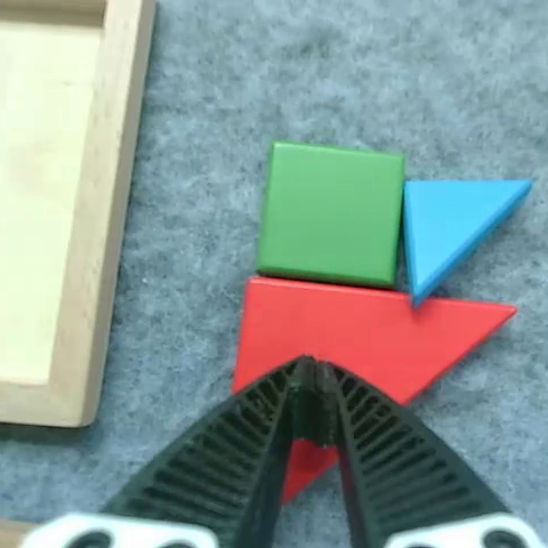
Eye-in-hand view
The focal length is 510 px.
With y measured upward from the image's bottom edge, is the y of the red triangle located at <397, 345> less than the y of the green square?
yes
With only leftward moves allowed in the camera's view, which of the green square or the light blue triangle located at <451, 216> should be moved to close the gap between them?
the light blue triangle
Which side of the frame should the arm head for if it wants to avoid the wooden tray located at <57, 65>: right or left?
right
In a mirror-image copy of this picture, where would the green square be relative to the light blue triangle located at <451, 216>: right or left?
right
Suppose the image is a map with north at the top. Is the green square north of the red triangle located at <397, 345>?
yes
